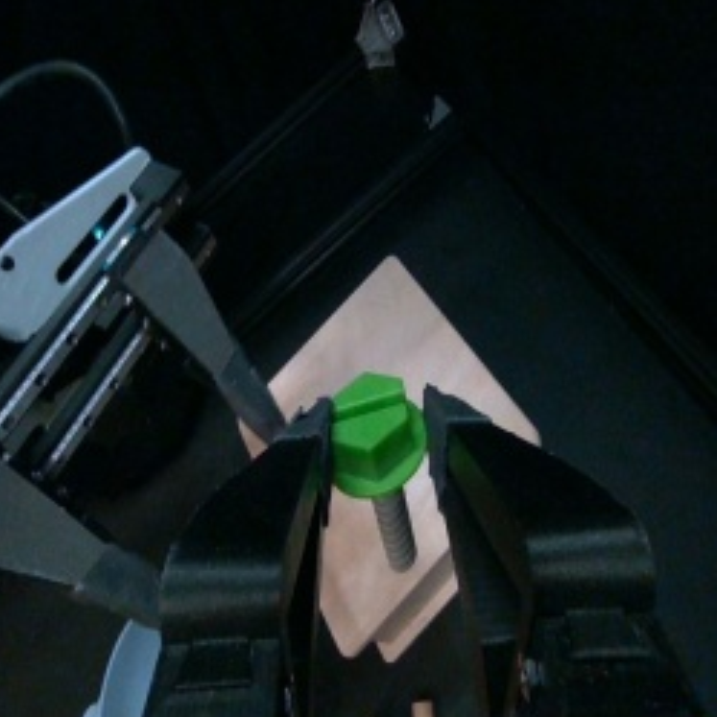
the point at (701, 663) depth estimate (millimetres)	286
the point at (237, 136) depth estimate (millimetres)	604
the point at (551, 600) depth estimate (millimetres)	71
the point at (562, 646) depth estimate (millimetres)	69
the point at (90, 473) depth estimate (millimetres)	478
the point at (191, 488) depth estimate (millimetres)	455
